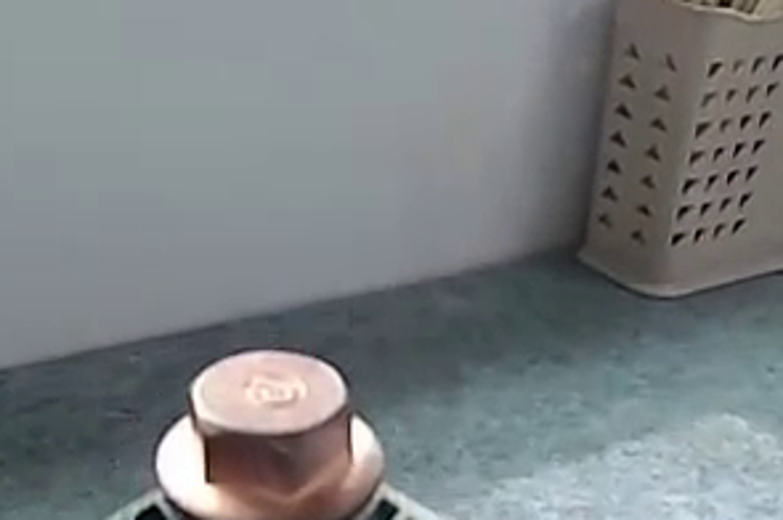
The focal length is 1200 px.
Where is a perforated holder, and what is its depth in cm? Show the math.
Location: (717, 107)
Edges: (704, 287), (745, 17)
Size in pixels = √((745 - 704)² + (287 - 17)²) = 273 px
Actual size ≈ 15.3 cm
Distance = focal length · actual size / size in pixels = 1200 · 15.3 / 273 = 67.3 cm
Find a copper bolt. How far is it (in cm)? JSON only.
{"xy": [266, 428], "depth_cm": 11.5}
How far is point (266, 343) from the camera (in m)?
0.576
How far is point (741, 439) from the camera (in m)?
0.531
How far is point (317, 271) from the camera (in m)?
0.613
